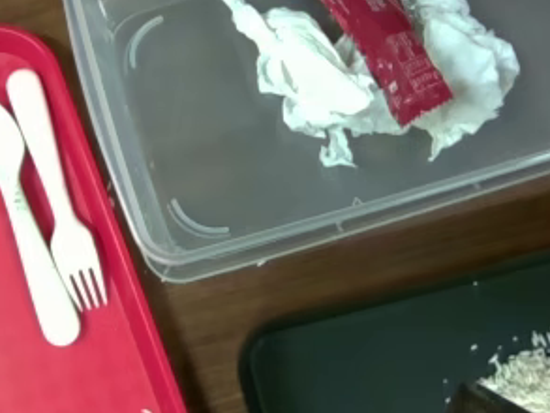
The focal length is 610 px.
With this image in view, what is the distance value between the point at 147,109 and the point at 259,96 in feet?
0.232

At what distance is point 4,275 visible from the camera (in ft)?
1.147

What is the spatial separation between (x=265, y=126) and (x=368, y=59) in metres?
0.071

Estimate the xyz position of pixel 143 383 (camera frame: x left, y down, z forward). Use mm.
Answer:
(76, 103, 349)

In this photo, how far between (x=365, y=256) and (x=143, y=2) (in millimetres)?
210

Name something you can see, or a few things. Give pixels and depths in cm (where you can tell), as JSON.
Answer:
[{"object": "clear tub", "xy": [175, 207]}, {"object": "napkin", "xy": [344, 66], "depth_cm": 35.8}, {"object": "black tray", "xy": [363, 397], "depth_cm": 36.2}, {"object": "white spoon", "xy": [15, 207], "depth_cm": 34.5}]

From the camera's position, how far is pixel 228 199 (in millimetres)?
371

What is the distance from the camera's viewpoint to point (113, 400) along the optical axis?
1.133ft

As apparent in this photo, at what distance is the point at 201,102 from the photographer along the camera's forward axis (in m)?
0.380

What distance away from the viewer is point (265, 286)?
0.368 m

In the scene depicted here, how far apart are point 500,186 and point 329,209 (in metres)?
0.095

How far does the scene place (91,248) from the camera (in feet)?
1.138

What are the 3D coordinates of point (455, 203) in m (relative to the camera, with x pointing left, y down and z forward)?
(-0.103, -0.002, 0.388)

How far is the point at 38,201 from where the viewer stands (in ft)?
1.166

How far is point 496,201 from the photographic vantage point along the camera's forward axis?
39.2cm
